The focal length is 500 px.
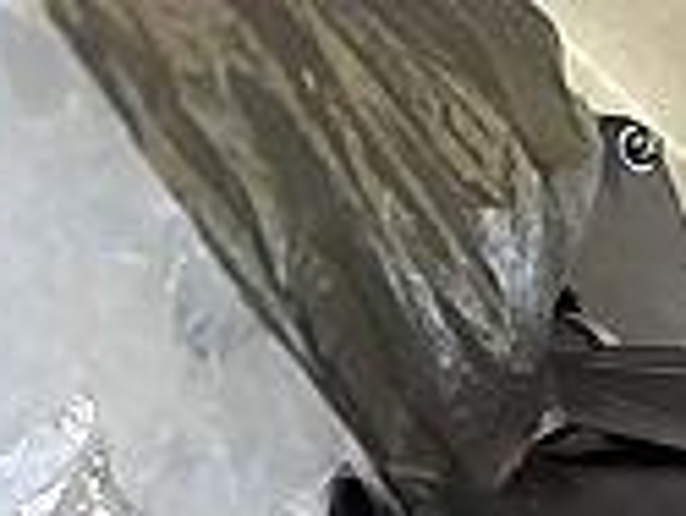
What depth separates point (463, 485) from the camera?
0.370ft

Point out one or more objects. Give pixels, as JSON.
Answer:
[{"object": "bag", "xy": [370, 205]}]

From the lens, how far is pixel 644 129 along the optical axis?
579 millimetres

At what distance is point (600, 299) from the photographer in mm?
525

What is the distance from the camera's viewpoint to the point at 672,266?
58.5 cm

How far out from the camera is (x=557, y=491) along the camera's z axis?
19.3 centimetres

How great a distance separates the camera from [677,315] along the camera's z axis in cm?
57.1

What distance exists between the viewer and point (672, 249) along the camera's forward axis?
0.590 metres

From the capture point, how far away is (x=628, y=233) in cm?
56.3
